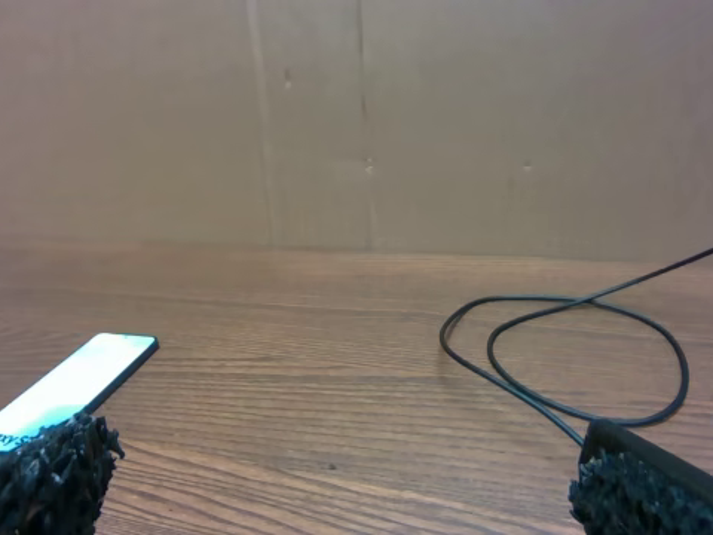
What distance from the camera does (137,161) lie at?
0.715 metres

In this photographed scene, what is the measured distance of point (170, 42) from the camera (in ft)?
2.055

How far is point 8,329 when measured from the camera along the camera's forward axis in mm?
533

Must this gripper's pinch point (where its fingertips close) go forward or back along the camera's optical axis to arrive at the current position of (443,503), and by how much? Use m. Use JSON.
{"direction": "forward", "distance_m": 0.201}

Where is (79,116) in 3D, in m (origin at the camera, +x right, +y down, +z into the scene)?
(-0.415, -0.226, 0.711)

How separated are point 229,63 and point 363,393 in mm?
460

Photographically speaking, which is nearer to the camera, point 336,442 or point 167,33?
point 336,442

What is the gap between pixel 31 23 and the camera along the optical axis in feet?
2.200

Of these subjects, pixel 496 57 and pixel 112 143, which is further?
pixel 112 143

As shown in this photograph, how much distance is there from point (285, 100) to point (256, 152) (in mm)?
84

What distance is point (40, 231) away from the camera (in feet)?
2.713

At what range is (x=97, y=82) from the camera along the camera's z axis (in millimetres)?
680

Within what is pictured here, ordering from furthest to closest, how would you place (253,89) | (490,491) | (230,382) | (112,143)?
(112,143) → (253,89) → (230,382) → (490,491)

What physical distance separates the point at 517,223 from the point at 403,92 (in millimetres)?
211

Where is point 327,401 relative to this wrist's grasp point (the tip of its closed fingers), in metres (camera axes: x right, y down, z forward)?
(-0.022, 0.073, 0.292)

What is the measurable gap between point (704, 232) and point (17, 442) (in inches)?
27.41

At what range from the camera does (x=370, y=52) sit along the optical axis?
0.565 meters

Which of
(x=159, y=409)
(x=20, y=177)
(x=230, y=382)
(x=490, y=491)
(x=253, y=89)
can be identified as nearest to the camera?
(x=490, y=491)

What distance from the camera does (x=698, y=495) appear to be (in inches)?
2.58

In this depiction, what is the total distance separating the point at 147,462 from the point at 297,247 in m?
0.396

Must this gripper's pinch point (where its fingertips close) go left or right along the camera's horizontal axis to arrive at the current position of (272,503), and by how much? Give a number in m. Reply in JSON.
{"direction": "left", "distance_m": 0.051}

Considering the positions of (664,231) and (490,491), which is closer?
(490,491)

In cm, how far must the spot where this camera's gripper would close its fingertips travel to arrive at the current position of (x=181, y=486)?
27.6

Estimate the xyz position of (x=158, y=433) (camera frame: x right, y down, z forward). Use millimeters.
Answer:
(-153, 128, 367)

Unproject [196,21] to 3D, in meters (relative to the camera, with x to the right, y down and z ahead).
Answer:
(-0.203, -0.313, 0.606)

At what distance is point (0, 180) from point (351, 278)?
662 millimetres

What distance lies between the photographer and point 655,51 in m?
0.487
